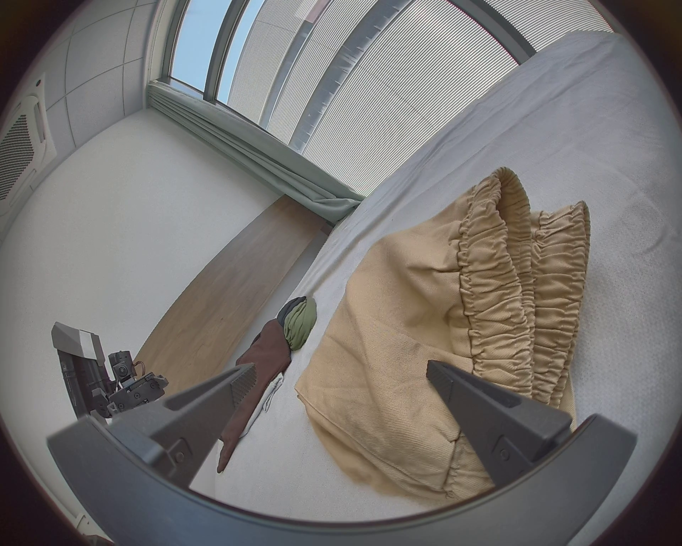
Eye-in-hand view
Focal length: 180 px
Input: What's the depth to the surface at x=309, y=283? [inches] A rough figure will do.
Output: 30 inches
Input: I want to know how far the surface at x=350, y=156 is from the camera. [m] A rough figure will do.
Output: 1.02 metres
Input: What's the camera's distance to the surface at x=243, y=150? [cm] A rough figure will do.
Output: 105 centimetres
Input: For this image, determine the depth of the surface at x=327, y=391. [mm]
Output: 138 millimetres
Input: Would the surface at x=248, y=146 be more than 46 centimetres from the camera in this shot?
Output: Yes
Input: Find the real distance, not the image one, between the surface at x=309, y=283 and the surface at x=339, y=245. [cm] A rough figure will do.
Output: 20 centimetres
